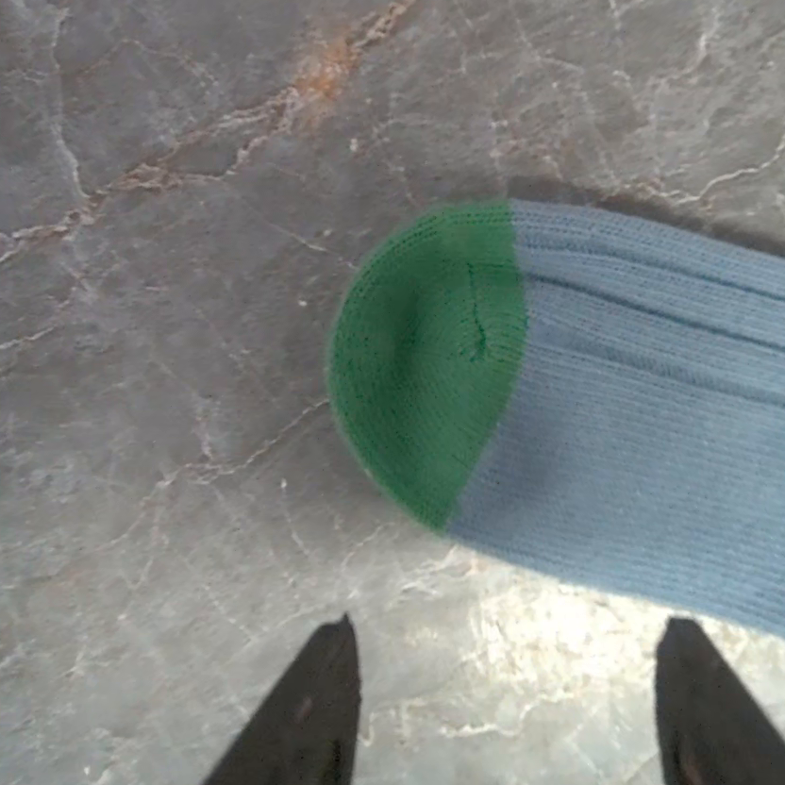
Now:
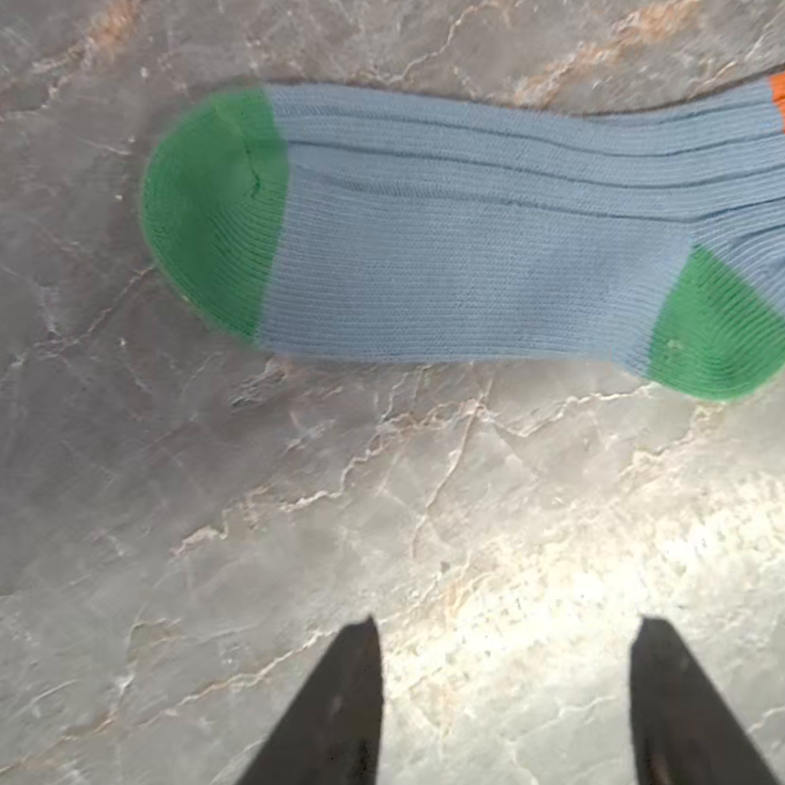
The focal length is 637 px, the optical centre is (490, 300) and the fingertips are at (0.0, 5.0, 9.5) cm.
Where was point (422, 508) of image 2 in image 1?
[617, 779]
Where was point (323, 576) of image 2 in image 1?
out of view
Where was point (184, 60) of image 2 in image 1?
[406, 135]
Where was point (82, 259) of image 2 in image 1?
[250, 374]
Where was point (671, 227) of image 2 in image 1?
out of view
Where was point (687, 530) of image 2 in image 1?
out of view
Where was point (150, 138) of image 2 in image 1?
[349, 233]
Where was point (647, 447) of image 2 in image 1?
out of view
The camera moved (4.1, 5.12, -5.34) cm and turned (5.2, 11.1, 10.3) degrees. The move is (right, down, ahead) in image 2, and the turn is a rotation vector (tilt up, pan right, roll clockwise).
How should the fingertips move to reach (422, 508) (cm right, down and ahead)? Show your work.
In image 1: (617, 779)
Lens distortion: small
Without the rotation = (617, 779) rotated by (-5.2, -11.1, -10.3) degrees = (589, 836)
Disparity in y = 836 − 508 = 328 px
Pixels from centre = 836 − 300 = 536 px
Depth = (focal length × move down − pixels from centre × move ahead) / disparity = (637 × 5.12 − 536 × (-5.34)) / 328 = (3261.44 − (-2862.24)) / 328 = 6123.68 / 328 = 18.7 cm
Right of the camera ≈ -2.0 cm
Down from the camera ≈ 5.7 cm
Offset = (right, down, depth) − fingertips = (-2.0, 5.7, 18.7) − (0.0, 5.0, 9.5) = (-2.0, 0.7, 9.2) cm
Would the fingertips close on that exact spot? no
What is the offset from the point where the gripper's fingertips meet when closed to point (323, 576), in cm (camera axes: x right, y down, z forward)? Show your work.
In image 1: out of view, so can't triangulate
Depth ≈ 18.9 cm
Right of the camera ≈ -5.0 cm
Down from the camera ≈ 7.7 cm
Offset = (right, down, depth) − fingertips = (-5.0, 7.7, 18.9) − (0.0, 5.0, 9.5) = (-5.0, 2.7, 9.4) cm
Would the fingertips close on that exact spot? no
